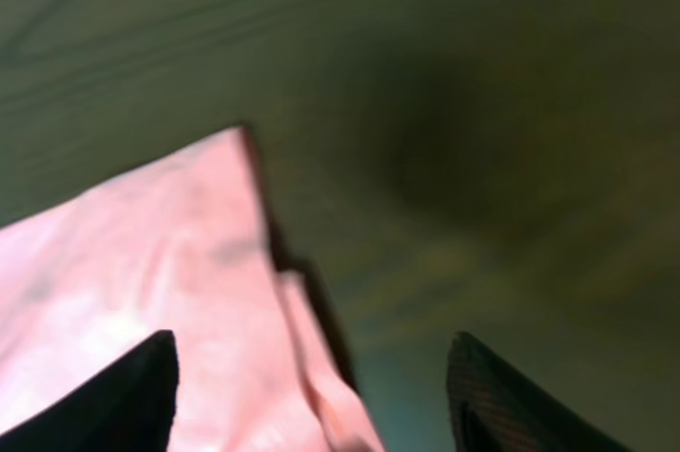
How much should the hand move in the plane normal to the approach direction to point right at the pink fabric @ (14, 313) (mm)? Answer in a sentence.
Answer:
To line the gripper up with the pink fabric @ (14, 313) in its own frame, it should move 184 mm left and 102 mm down.
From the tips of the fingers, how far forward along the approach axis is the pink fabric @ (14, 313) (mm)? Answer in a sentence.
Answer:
Ignoring sideways offset, the pink fabric @ (14, 313) is ahead of the fingertips along the tool axis by 144 mm.
